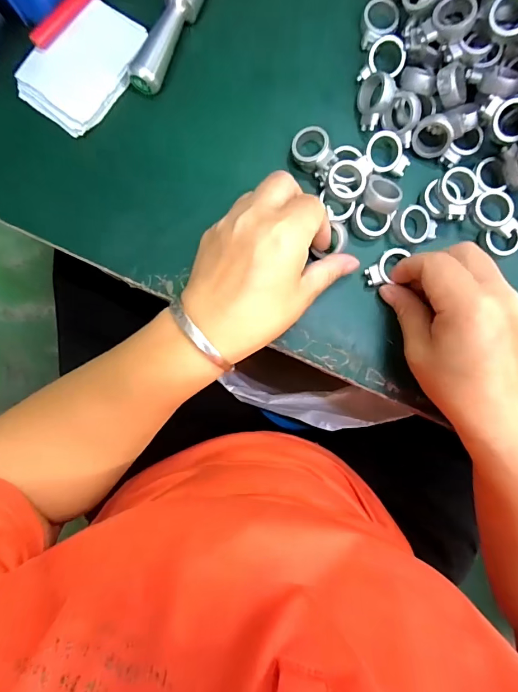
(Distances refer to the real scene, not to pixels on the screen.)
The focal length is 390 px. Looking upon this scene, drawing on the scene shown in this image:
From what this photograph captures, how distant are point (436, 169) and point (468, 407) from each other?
6.80 inches

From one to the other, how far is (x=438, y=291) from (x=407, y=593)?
6.54 inches

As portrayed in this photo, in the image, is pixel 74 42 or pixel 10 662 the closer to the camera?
pixel 10 662

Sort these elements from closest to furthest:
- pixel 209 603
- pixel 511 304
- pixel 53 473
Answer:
pixel 209 603, pixel 511 304, pixel 53 473

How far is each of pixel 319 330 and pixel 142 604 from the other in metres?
0.19

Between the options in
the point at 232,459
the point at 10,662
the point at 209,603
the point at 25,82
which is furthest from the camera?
the point at 232,459

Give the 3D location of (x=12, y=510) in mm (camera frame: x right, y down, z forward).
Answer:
(-130, 87, 204)

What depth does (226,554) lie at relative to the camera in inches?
7.65

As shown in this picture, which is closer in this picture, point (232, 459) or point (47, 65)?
point (47, 65)

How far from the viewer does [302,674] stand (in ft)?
0.54

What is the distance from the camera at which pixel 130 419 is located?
23.9 centimetres

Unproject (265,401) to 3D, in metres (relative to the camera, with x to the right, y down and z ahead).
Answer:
(0.007, 0.062, 0.431)

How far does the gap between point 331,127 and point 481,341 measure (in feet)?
0.59

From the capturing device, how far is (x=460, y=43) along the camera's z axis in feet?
0.82

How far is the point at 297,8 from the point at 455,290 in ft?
0.76

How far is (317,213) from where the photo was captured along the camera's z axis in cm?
22.2

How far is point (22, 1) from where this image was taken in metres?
0.25

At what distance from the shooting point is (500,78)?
24.8 centimetres

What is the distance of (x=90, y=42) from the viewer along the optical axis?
261 millimetres

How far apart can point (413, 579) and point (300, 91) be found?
322mm

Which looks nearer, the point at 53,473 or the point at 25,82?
the point at 53,473

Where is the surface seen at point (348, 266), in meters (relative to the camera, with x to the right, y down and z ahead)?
(0.060, -0.053, 0.259)

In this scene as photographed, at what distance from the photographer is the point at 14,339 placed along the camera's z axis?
100.7cm
